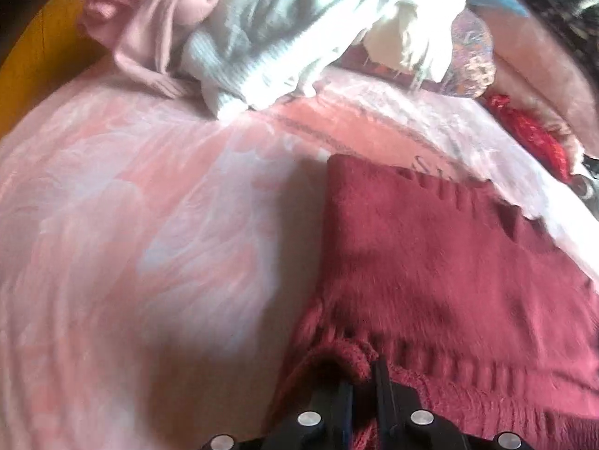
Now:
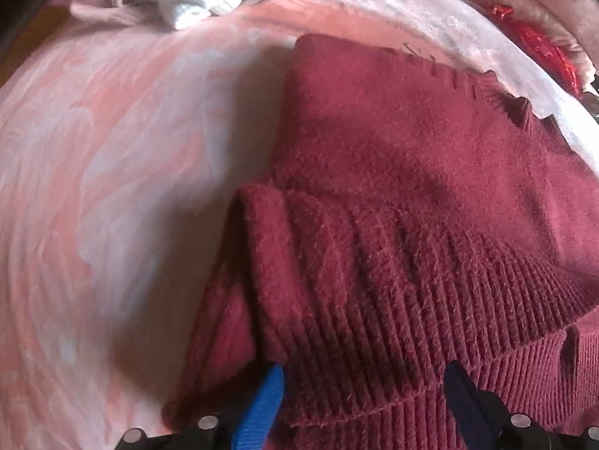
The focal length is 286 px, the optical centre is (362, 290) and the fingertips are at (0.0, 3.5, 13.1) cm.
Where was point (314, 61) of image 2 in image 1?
[347, 191]
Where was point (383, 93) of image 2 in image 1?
[401, 222]
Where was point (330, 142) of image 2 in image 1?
[363, 275]
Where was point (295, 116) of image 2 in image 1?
[335, 251]
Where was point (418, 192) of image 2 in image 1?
[428, 315]
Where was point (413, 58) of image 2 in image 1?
[425, 178]
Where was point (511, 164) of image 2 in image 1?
[502, 276]
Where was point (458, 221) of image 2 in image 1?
[458, 338]
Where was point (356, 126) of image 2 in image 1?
[382, 259]
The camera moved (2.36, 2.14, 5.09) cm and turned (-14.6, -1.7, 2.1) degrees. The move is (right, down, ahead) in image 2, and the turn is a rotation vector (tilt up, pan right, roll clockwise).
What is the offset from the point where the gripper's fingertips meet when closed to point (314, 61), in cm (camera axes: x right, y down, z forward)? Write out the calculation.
In image 1: (347, 191)
Lens distortion: too large to triangulate
Depth ≈ 14.8 cm
Right of the camera ≈ -3.4 cm
Down from the camera ≈ -15.8 cm
Offset = (right, down, depth) - fingertips = (-3.4, -15.8, 14.8) - (0.0, 3.5, 13.1) = (-3.4, -19.3, 1.7) cm
Would the fingertips close on that exact spot? no
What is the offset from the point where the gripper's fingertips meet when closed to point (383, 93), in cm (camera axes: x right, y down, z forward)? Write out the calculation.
In image 1: (401, 222)
Lens distortion: too large to triangulate
Depth ≈ 16.4 cm
Right of the camera ≈ 1.4 cm
Down from the camera ≈ -13.7 cm
Offset = (right, down, depth) - fingertips = (1.4, -13.7, 16.4) - (0.0, 3.5, 13.1) = (1.4, -17.2, 3.3) cm
Would the fingertips close on that exact spot? no
